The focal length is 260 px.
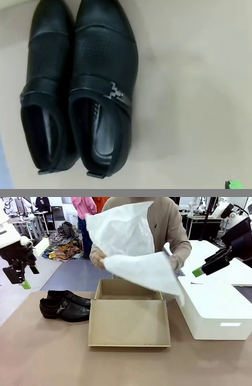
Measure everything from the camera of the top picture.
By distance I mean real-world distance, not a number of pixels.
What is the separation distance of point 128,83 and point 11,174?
0.333m

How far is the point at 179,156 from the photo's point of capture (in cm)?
41.6

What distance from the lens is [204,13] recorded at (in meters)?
0.373

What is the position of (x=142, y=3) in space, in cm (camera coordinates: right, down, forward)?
(2.5, -14.2, 39.1)

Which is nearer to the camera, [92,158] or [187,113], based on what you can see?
[92,158]

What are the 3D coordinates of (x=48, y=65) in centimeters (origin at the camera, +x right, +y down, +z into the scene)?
(-11.1, -4.3, 36.5)

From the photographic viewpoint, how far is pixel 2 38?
0.452m

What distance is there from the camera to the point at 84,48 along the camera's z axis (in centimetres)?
36.2

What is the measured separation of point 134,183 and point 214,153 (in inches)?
5.87

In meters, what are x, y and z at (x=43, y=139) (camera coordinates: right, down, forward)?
(-0.121, 0.064, 0.364)

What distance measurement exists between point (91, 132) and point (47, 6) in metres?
0.209

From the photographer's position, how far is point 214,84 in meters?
0.386

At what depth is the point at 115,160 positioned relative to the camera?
35.6 cm

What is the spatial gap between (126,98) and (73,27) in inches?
5.59

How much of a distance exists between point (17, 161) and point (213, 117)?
15.14 inches

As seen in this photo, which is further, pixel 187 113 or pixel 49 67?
pixel 187 113

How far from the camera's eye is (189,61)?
1.279 feet

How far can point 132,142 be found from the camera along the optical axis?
43.0 cm

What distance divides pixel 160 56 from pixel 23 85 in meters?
0.252

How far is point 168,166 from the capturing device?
423 millimetres

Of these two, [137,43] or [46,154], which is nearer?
[46,154]
